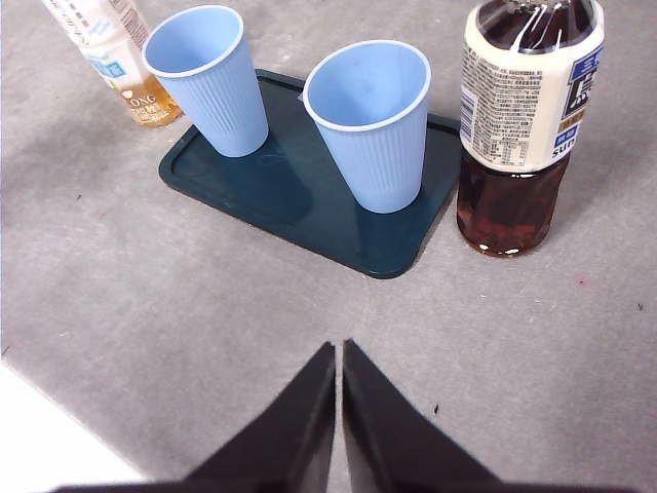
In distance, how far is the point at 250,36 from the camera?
1.758 feet

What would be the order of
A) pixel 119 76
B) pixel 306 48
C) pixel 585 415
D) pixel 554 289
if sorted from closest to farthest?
pixel 585 415
pixel 554 289
pixel 119 76
pixel 306 48

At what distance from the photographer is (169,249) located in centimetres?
40.1

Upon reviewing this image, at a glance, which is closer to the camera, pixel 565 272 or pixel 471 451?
pixel 471 451

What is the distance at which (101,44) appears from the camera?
40.5 cm

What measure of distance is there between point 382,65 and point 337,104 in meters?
0.04

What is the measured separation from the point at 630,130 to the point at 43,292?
506 millimetres

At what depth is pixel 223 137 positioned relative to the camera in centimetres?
40.9

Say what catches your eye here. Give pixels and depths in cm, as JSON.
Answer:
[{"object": "dark tea bottle", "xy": [524, 123], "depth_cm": 22.7}]

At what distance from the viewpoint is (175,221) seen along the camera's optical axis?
1.363ft

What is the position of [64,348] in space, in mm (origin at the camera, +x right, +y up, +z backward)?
(-217, -82, -370)

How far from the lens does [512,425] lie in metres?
0.28

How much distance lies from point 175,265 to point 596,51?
1.078ft

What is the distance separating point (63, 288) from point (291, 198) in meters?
0.21

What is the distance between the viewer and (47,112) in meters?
0.54

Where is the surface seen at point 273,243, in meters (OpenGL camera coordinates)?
(-0.052, 0.001, -0.382)

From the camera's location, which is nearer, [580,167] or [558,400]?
[558,400]

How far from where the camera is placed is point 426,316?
0.33m
